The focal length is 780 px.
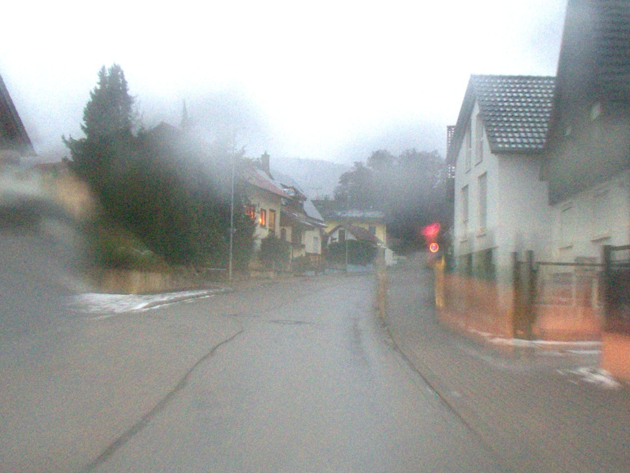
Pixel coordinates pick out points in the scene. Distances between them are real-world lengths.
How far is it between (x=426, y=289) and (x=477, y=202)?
2512 cm

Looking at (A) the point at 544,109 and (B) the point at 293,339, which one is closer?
(B) the point at 293,339

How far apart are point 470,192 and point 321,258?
4195 centimetres

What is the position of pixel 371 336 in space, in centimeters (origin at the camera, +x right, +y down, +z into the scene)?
(113, 190, 1572)

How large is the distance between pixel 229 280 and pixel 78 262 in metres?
15.6

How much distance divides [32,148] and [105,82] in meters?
5.44

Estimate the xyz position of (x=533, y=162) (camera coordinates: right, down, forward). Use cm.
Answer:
(782, -251, 2810)

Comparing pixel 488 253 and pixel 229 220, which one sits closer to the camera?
pixel 488 253

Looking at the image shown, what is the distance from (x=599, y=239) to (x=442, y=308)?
542 cm

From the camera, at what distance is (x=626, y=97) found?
60.5 ft

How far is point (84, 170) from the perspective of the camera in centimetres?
3536

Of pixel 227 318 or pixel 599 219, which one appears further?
pixel 599 219

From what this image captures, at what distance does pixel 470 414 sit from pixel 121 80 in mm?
31660

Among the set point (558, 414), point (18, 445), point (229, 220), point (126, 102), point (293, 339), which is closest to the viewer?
point (18, 445)

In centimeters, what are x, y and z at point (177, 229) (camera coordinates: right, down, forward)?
(-578, -28, 3286)

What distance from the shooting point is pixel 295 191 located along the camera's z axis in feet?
227

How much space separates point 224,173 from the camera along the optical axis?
44.8 metres

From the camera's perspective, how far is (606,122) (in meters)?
19.5

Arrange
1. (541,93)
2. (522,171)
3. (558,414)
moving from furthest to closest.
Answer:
1. (541,93)
2. (522,171)
3. (558,414)

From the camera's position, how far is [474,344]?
13.7 meters

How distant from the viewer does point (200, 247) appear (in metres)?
35.1

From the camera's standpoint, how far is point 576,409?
25.5ft

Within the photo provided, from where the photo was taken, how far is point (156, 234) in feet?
104
